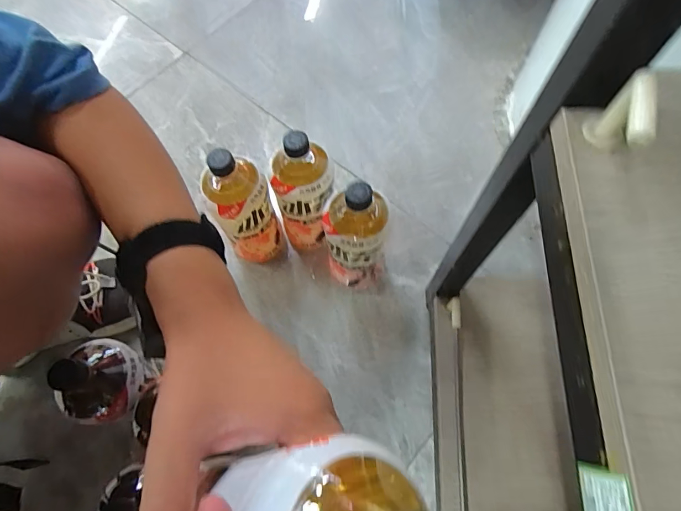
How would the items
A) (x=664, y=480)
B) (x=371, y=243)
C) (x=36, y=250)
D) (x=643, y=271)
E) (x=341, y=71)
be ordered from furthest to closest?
(x=341, y=71), (x=371, y=243), (x=36, y=250), (x=643, y=271), (x=664, y=480)

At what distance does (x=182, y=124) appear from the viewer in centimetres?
74.6

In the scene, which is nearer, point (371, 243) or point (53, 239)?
point (53, 239)

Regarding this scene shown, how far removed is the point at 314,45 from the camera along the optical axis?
0.806 metres

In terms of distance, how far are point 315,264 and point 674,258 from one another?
482 mm

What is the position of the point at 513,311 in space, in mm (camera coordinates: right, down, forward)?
(218, 71, 527)

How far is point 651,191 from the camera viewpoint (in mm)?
209

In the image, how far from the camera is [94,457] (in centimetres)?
54.3

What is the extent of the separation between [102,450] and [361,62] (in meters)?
0.760

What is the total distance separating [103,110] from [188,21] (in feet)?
2.357

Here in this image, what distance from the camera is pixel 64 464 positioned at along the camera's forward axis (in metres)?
0.531

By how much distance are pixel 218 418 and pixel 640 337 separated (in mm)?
198

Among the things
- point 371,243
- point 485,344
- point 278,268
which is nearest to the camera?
point 371,243

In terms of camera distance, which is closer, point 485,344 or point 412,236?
point 485,344

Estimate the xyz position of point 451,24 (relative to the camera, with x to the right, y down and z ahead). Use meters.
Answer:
(0.219, -0.456, 0.818)

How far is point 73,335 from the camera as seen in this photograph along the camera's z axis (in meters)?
0.549

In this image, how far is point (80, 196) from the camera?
261 mm

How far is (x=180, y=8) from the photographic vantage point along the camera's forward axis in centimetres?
88.8

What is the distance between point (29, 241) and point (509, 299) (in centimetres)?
49.7

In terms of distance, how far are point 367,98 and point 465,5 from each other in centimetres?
30.5

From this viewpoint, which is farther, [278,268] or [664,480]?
[278,268]

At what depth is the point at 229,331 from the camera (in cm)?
23.0

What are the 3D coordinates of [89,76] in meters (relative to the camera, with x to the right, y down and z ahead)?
(-0.177, -0.126, 0.283)
